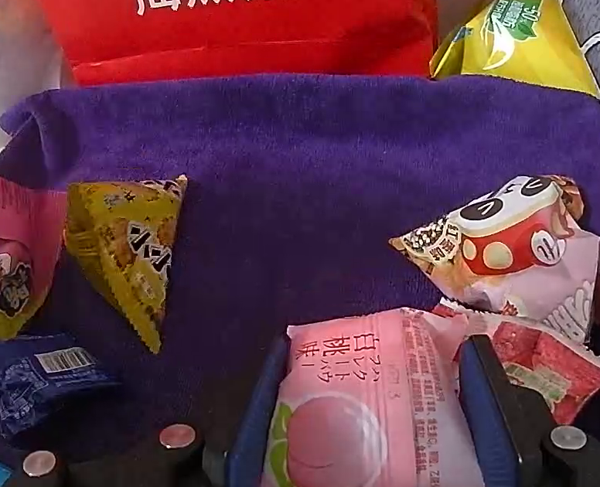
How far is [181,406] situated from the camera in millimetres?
169

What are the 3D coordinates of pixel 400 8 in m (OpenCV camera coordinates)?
(0.046, -0.113, 0.205)

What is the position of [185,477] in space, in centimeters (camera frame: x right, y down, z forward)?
(-2.1, 4.0, 7.4)

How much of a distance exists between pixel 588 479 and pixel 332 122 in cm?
20.4

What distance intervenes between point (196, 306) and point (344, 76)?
0.429 ft

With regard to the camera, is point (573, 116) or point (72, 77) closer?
point (573, 116)

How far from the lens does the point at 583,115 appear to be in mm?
183

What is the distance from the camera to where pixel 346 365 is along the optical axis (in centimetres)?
10.5

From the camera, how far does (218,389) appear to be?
9.6 cm

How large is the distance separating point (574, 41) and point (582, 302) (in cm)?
16.1

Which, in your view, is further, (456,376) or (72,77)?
(72,77)

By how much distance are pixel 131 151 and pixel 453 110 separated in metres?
0.182

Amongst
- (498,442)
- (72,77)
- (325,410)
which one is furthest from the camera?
(72,77)

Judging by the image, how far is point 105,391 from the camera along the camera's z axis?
0.570ft

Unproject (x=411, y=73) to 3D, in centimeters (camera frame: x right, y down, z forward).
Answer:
(5.6, -8.8, 23.1)

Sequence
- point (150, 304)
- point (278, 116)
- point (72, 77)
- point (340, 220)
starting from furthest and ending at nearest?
point (72, 77)
point (278, 116)
point (340, 220)
point (150, 304)

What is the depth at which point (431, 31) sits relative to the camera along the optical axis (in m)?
0.220

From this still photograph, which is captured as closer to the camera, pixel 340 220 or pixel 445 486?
pixel 445 486

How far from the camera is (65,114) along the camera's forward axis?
27.4cm

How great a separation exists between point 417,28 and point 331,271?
0.129 meters

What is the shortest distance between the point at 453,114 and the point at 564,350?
0.443 ft

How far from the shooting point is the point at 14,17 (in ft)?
0.823

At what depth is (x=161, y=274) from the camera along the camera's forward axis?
0.193 m
